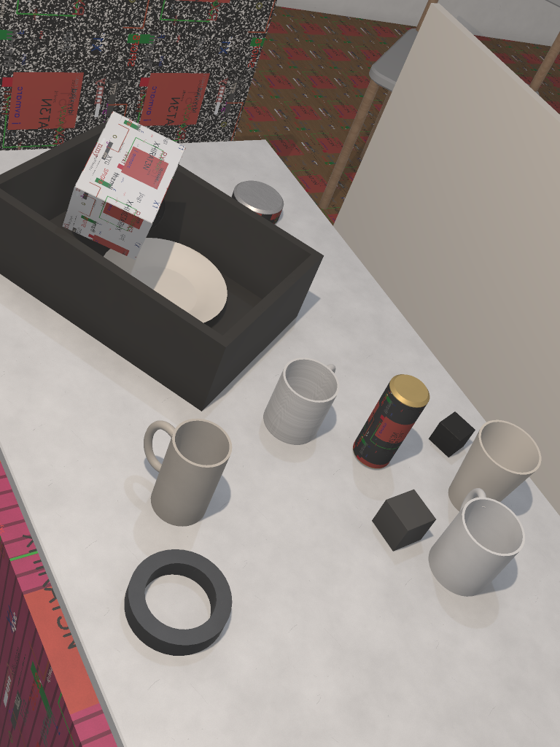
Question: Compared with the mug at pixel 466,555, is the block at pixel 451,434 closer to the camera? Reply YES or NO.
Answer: NO

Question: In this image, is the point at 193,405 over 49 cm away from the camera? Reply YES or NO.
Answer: YES

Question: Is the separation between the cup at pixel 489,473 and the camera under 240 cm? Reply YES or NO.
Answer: YES

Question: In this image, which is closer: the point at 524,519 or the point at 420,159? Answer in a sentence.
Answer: The point at 524,519 is the nearer one.

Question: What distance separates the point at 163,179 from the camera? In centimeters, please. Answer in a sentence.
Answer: The point at 163,179 sits about 111.7 cm away.

